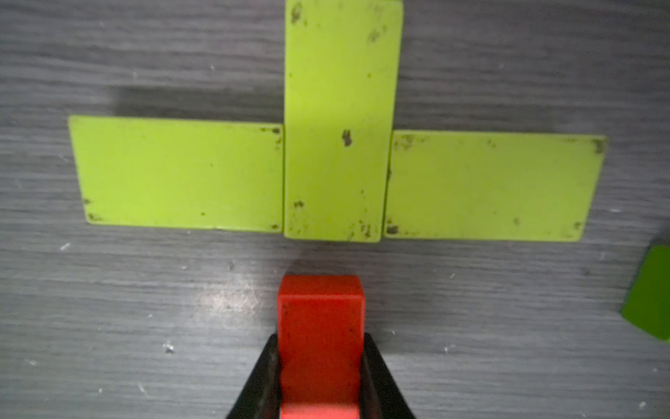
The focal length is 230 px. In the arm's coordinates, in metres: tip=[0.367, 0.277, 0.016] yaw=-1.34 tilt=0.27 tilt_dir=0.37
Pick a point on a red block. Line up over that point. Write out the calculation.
Red block: at (321, 308)
Spot straight below the gripper: (324, 345)
Gap right in the image ≈ 0.000 m
Gap up in the image ≈ 0.025 m
Image right, in the arm's axes = (cos(yaw), sin(yaw)) = (cos(-1.34), sin(-1.34)) = (0.229, -0.973)
Image up, in the arm's axes = (-sin(yaw), cos(yaw)) = (0.973, 0.229)
Move = gap right × image right + gap up × image up = 0.000 × (0.229, -0.973) + 0.025 × (0.973, 0.229) = (0.024, 0.006) m
Goal = tip + move = (0.367, 0.277) + (0.024, 0.006) = (0.391, 0.283) m
Distance to move = √(0.024² + 0.006²) = 0.025 m
Lined up already (within 0.02 m)? 0.025 ≥ 0.02, so no
